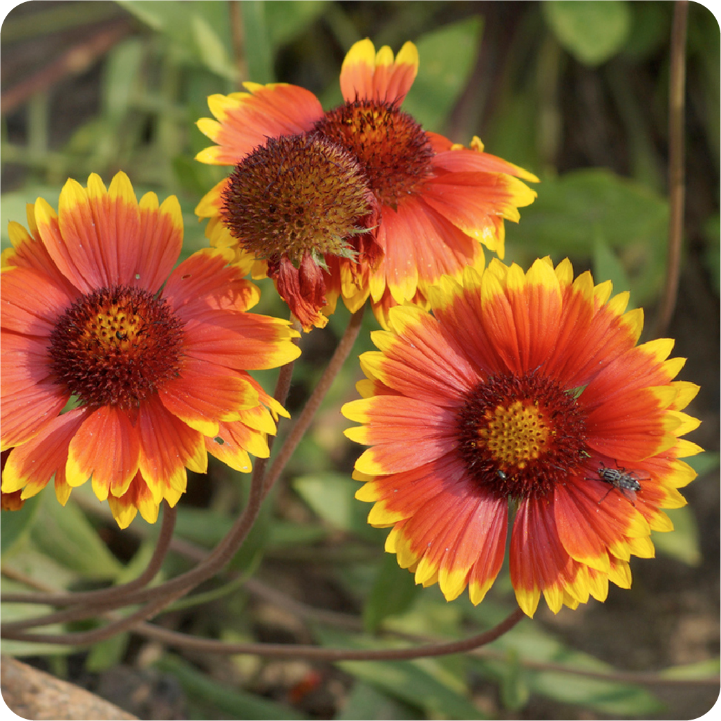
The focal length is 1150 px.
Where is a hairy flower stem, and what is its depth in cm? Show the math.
Position in the image: (315, 400)
Endpoints: (263, 497), (364, 305)
Size in pixels = √((364 − 263)² + (497 − 305)²) = 217 px
Physical size ≈ 4.0 cm
Depth = focal length × physical size / size in pixels = 1150 × 4.0 / 217 = 21.2 cm
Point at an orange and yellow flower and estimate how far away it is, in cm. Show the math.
Position in the image: (521, 434)
Endpoints: (408, 307), (628, 584)
Size in pixels = √((628 − 408)² + (584 − 307)²) = 354 px
Physical size ≈ 6.5 cm
Depth = focal length × physical size / size in pixels = 1150 × 6.5 / 354 = 21.1 cm
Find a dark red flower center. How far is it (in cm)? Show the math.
Position in the image: (297, 200)
Endpoints: (222, 205), (372, 195)
Size in pixels = √((372 − 222)² + (205 − 195)²) = 150 px
Physical size ≈ 2.6 cm
Depth = focal length × physical size / size in pixels = 1150 × 2.6 / 150 = 19.9 cm
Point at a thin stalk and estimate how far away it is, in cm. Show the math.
Position in the image: (331, 652)
Endpoints: (140, 634), (524, 617)
Size in pixels = √((524 − 140)² + (634 − 617)²) = 384 px
Physical size ≈ 7.8 cm
Depth = focal length × physical size / size in pixels = 1150 × 7.8 / 384 = 23.4 cm
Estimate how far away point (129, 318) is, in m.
0.21
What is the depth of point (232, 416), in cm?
19.8
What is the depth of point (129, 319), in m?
0.21
